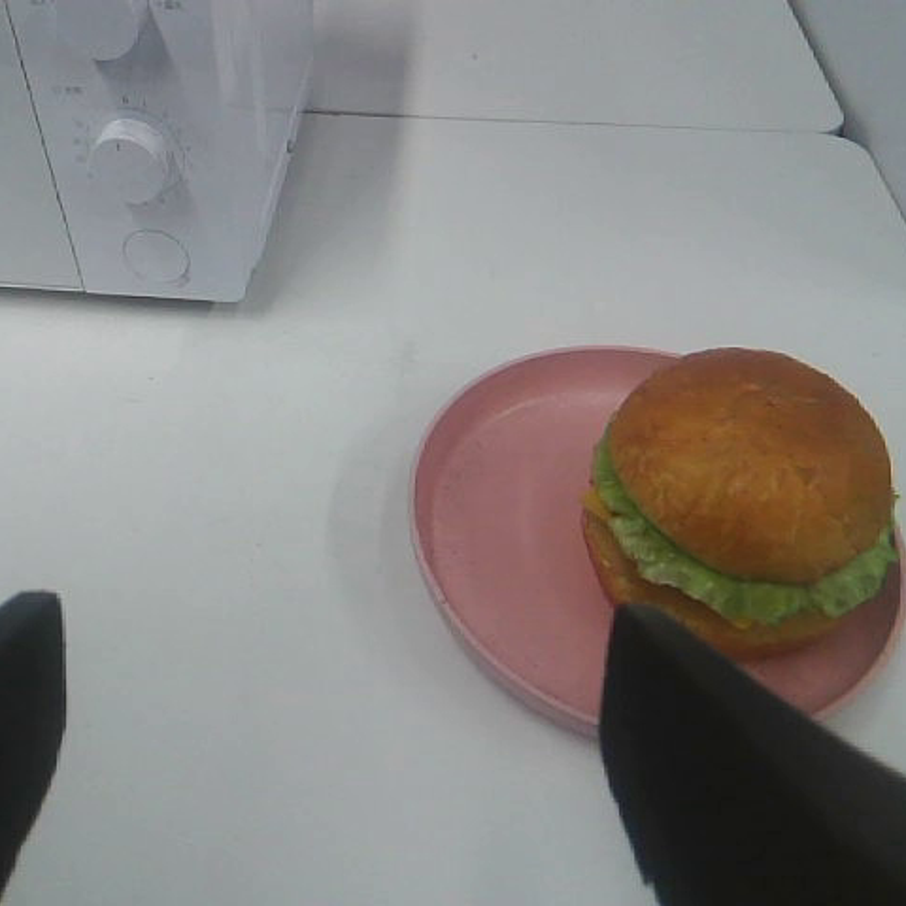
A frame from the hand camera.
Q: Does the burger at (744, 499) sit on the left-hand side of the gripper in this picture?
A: No
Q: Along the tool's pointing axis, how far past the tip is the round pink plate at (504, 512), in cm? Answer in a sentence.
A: Depth-wise, along the approach, the round pink plate at (504, 512) lies in front of the fingers by 28.8 centimeters.
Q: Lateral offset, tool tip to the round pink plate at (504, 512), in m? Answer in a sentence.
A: The arm's lateral step to align the jaws with the round pink plate at (504, 512) is 0.074 meters to the right.
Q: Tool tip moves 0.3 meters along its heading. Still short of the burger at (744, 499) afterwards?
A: No
